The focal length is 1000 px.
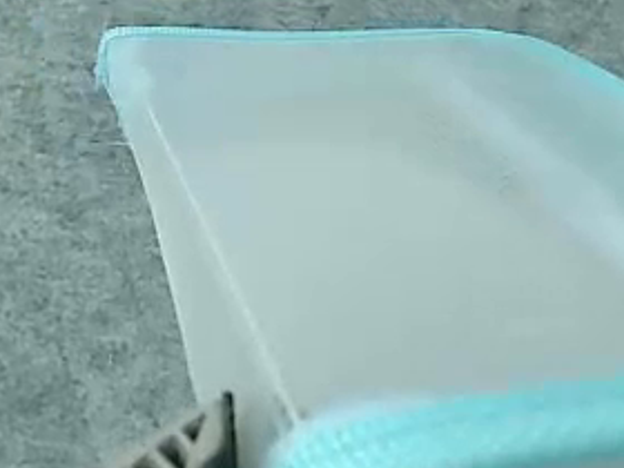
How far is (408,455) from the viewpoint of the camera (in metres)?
0.103

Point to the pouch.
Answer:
(500, 241)

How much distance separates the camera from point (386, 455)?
0.103 meters

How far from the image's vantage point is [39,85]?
27.1 cm

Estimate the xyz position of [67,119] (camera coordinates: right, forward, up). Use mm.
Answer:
(-63, 266, 30)

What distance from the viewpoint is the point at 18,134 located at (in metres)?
0.262

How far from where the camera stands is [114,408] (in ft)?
0.734

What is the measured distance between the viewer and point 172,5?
29.1 centimetres

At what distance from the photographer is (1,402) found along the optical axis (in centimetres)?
22.2

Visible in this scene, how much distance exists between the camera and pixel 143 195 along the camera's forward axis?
0.256 meters
